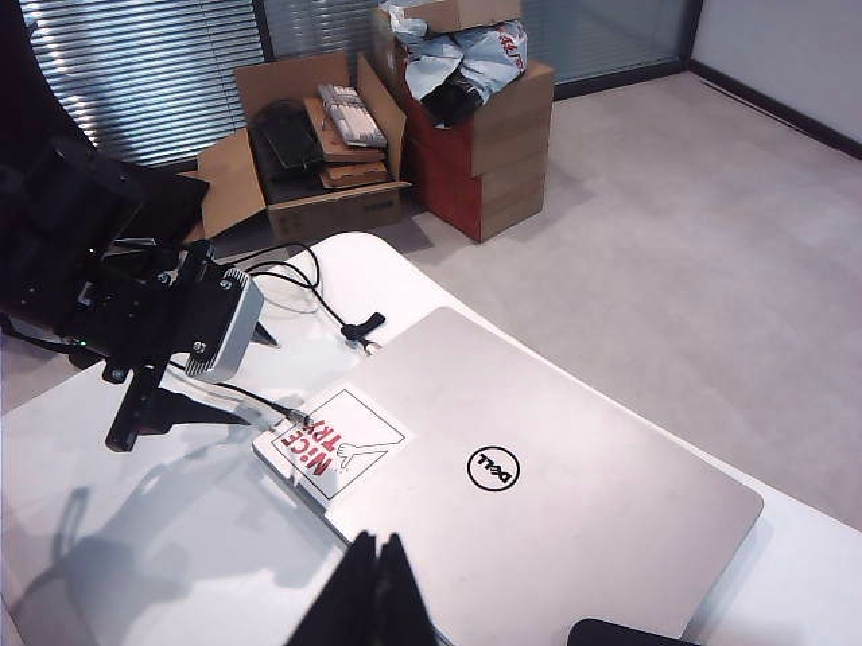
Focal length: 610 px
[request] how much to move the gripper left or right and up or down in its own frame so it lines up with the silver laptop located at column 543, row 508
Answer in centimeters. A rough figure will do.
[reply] Shift 8 centimeters to the right and 26 centimeters down.
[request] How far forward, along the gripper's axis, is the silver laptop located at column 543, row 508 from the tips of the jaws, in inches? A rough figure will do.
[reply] About 10 inches.
